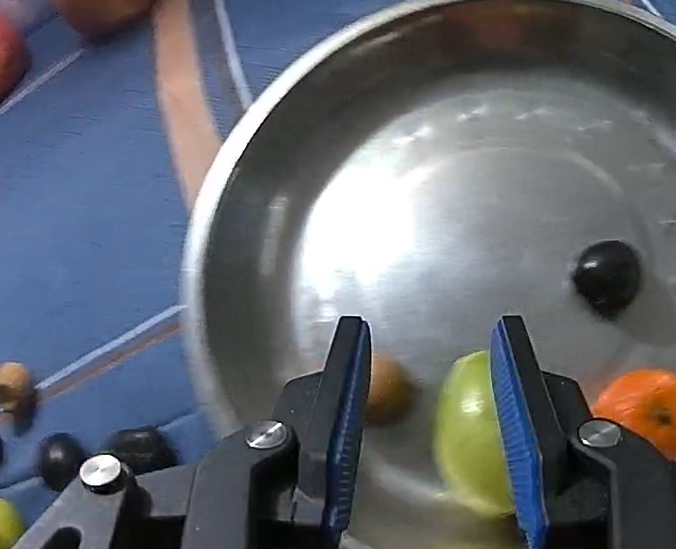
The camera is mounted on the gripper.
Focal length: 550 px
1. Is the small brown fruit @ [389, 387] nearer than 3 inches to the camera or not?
no
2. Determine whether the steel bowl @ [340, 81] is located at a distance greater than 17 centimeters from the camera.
yes
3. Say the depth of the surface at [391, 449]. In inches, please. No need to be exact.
7
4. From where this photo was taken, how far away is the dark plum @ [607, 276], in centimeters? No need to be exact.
17
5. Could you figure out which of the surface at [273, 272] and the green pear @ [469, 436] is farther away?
surface at [273, 272]
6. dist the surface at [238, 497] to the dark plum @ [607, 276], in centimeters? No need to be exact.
14
